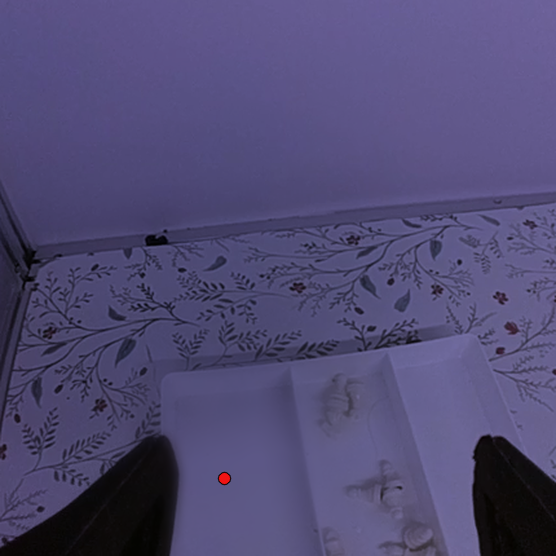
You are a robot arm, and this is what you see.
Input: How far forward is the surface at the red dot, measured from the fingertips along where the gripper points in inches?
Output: 5.0
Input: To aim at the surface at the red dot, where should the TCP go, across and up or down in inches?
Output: left: 3.0, then down: 8.0
